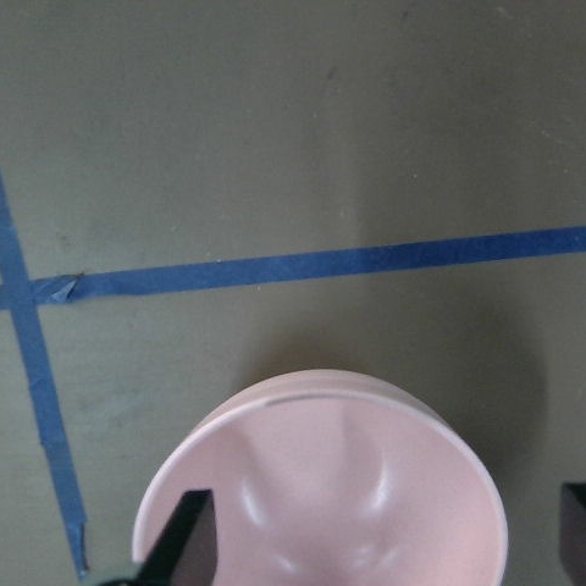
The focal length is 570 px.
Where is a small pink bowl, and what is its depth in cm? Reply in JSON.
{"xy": [343, 482], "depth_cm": 23.0}
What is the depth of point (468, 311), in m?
0.218
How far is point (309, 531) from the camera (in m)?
0.233
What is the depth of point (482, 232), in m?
0.209
